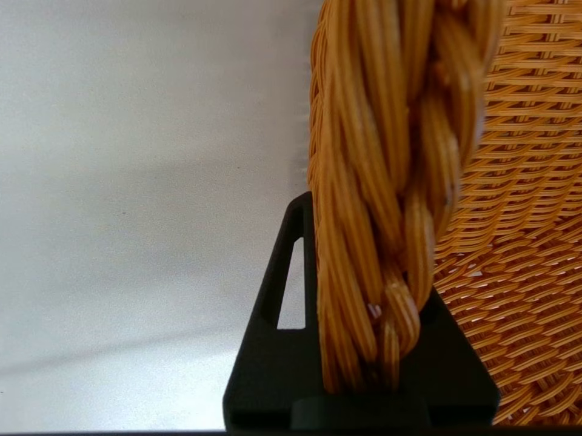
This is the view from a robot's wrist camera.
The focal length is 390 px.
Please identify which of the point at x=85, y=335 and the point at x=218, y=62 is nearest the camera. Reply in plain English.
In the depth comparison of the point at x=85, y=335 and the point at x=218, y=62, the closer one is the point at x=218, y=62.
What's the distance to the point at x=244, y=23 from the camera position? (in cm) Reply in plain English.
The z-distance from the camera to the point at x=244, y=23 is 12.2cm.
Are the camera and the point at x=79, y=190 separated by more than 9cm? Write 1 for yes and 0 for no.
1
